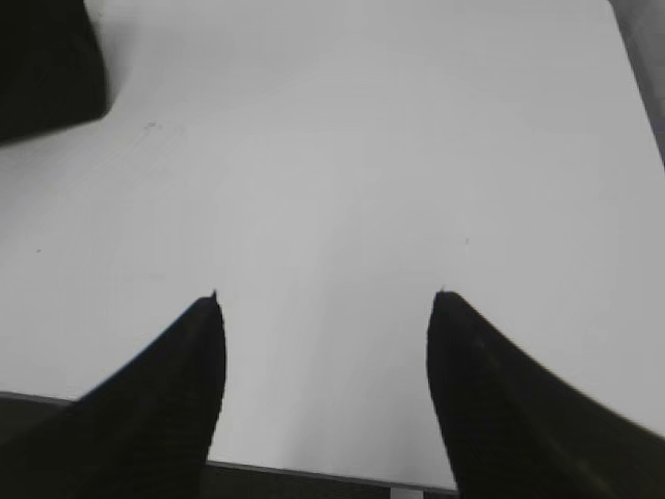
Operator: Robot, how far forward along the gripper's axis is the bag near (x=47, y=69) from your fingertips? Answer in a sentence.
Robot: Along where the gripper points, the separation between its tips and the bag near (x=47, y=69) is 34.1cm.
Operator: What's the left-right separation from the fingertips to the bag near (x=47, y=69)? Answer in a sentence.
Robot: Compared with the fingertips, the bag near (x=47, y=69) sits off to the side by 22.3cm left.
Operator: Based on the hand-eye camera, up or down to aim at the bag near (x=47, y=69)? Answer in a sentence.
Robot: For pointing at the bag near (x=47, y=69), the required shift in the wrist image is up.
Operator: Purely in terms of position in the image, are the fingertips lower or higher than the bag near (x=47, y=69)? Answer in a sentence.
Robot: The fingertips are lower in the image.
